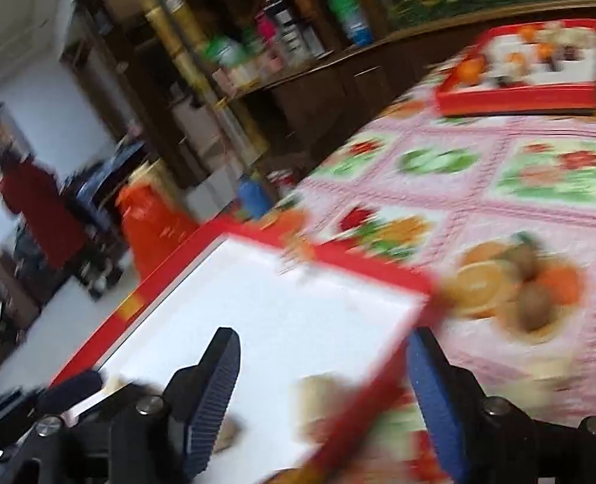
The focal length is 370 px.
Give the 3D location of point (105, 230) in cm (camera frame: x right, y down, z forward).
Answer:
(-193.6, -11.7, 330.6)

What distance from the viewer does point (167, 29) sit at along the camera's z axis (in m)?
1.945

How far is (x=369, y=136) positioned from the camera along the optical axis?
43.1 cm

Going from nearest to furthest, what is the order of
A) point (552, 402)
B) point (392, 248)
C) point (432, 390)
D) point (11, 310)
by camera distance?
point (432, 390), point (552, 402), point (392, 248), point (11, 310)

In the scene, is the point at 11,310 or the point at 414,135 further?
the point at 11,310

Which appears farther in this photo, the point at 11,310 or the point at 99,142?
the point at 99,142

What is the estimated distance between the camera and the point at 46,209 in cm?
242.6

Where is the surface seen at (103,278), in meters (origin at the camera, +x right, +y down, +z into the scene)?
(-1.796, 0.329, 3.008)

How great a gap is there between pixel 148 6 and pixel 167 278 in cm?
234.7

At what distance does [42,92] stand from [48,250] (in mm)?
2840

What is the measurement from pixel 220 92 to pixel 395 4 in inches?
46.35

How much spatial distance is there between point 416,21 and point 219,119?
132.6cm

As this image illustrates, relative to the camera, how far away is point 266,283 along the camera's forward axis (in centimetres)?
29.0

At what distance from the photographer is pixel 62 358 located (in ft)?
7.405

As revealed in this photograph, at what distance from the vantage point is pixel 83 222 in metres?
3.192

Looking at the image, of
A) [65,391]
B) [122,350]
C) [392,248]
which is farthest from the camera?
[122,350]

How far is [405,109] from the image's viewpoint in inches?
17.66

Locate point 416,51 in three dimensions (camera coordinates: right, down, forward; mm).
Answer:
(443, -733, 1210)

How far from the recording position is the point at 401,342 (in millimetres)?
160

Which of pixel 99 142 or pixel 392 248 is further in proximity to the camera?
pixel 99 142

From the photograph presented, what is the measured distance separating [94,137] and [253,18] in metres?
3.526

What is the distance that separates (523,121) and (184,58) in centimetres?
224.1

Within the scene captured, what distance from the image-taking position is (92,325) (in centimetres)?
241.8
